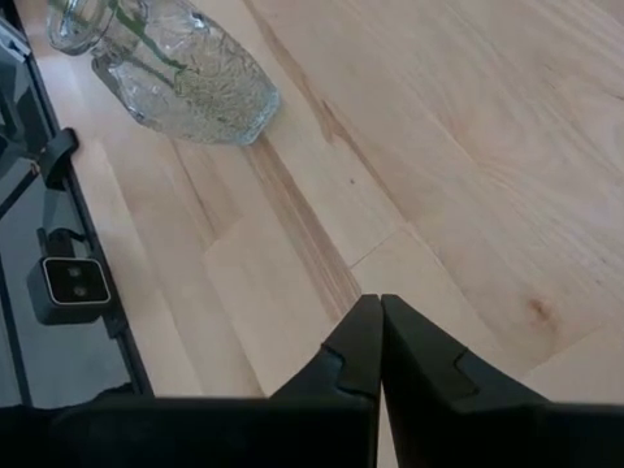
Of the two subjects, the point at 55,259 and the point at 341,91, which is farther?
the point at 55,259

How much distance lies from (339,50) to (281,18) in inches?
2.44

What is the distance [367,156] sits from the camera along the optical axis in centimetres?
25.7

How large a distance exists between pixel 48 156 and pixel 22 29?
0.200 m

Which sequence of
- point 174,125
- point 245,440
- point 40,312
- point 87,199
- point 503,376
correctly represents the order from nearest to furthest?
point 245,440, point 503,376, point 174,125, point 40,312, point 87,199

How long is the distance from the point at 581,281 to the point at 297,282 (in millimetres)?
160

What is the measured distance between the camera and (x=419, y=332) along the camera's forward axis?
3.13 inches

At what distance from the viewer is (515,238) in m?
0.207

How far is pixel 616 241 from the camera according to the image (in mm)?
184

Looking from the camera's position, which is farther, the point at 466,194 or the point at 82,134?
the point at 82,134

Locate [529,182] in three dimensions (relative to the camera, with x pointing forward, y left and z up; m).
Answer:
(0.207, -0.112, 0.026)

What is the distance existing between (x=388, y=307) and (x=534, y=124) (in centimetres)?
16.9

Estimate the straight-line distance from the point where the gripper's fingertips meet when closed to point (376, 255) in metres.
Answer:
0.139

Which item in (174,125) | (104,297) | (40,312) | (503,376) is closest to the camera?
(503,376)

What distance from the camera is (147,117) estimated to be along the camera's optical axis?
0.236 meters

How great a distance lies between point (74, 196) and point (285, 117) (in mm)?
241

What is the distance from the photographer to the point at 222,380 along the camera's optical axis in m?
0.291

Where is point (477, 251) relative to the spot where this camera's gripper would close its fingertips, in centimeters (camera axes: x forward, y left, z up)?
(10.8, -7.0, 1.0)

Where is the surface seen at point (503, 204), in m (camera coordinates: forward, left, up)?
(0.212, -0.101, 0.015)

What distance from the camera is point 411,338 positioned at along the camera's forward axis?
77 mm

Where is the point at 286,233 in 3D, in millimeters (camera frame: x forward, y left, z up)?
(280, 16, 0)

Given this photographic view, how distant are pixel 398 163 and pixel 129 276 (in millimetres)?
241

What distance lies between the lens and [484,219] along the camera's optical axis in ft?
0.711

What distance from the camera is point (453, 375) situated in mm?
63

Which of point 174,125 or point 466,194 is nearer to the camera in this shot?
point 466,194

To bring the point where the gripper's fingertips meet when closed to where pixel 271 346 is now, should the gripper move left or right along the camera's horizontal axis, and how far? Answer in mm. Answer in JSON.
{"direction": "left", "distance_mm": 44}

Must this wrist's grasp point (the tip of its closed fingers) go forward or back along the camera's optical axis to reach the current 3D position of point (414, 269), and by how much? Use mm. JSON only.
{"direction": "forward", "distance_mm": 125}
